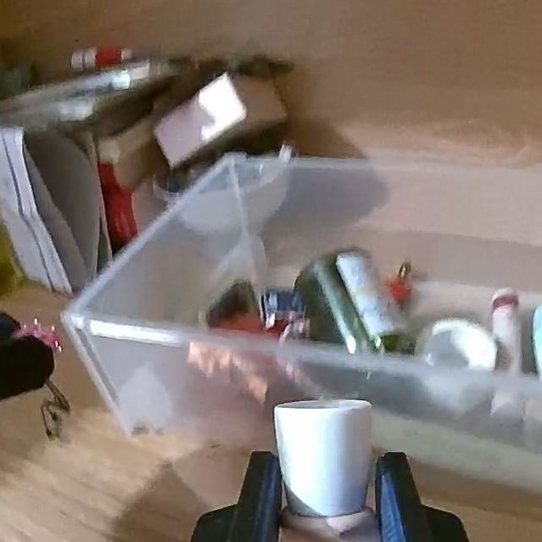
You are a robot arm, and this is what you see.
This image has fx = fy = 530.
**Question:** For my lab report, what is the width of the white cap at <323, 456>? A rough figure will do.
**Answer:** I'd estimate 2 cm.

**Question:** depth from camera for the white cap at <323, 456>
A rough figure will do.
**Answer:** Its depth is about 11 cm.

